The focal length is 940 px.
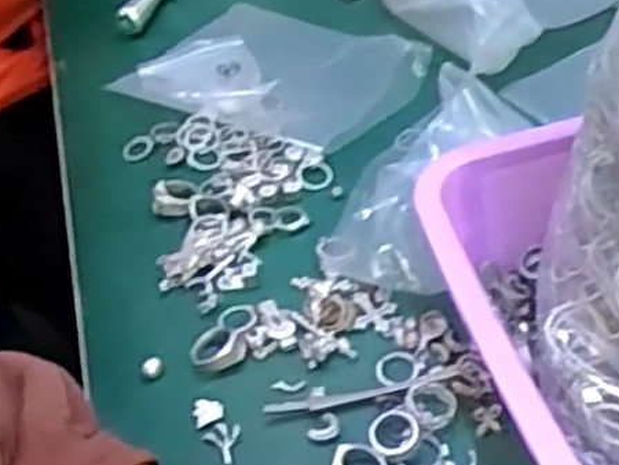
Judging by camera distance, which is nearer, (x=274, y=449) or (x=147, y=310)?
(x=274, y=449)

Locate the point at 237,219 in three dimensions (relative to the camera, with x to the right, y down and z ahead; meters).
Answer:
(-0.042, -0.008, 0.552)

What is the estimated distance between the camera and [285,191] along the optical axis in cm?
57.1

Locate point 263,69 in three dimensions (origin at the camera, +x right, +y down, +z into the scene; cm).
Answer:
(-3.3, -11.6, 66.8)

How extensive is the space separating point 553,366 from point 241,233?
221 mm

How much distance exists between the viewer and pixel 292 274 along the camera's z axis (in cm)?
52.0

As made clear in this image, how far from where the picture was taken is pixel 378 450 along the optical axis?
42.9 centimetres

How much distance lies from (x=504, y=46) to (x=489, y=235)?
0.179 meters

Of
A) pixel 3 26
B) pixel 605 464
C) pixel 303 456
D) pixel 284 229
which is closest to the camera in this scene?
pixel 605 464

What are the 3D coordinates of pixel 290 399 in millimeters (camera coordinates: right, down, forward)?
(-9, 80, 459)

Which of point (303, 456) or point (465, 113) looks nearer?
point (303, 456)

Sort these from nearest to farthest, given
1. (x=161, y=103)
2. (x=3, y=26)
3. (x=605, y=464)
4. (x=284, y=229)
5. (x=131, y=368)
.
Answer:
1. (x=605, y=464)
2. (x=131, y=368)
3. (x=284, y=229)
4. (x=161, y=103)
5. (x=3, y=26)

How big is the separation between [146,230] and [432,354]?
19.6 centimetres

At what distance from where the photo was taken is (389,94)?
610 millimetres

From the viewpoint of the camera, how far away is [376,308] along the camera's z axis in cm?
49.3

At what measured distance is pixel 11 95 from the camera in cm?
89.5

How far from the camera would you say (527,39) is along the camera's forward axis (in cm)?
61.9

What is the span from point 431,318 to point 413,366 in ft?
0.095

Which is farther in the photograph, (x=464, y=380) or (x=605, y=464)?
(x=464, y=380)

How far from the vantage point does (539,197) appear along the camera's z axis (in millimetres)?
469

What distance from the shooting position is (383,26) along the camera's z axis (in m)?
0.672

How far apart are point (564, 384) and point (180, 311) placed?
0.717 feet

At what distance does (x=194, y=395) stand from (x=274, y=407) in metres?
0.043
